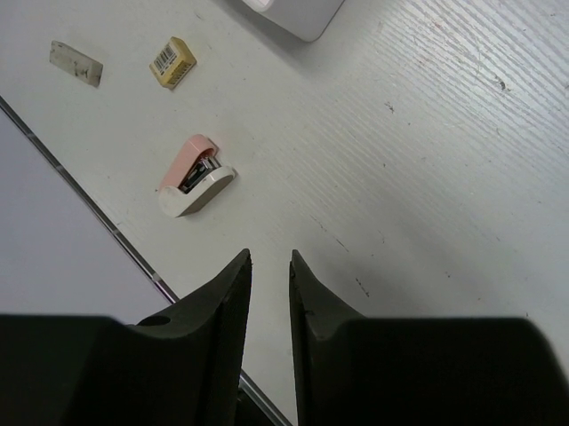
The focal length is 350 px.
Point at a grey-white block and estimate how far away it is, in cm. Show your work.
Pixel: (66, 58)
Opposite edges: (70, 73), (81, 52)
Span in the image = sqrt((81 - 70)^2 + (73 - 52)^2) = 24 px
Real span: about 2.1 cm
Distance = focal length * real span / span in the image = 350 * 2.1 / 24 = 30.6 cm
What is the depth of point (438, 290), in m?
0.232
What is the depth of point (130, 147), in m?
0.318
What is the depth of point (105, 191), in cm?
34.2
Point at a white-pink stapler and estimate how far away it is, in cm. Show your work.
Pixel: (196, 177)
Opposite edges: (161, 208), (214, 155)
Span in the image = sqrt((214 - 161)^2 + (208 - 155)^2) = 75 px
Real span: about 6.1 cm
Distance = focal length * real span / span in the image = 350 * 6.1 / 75 = 28.5 cm
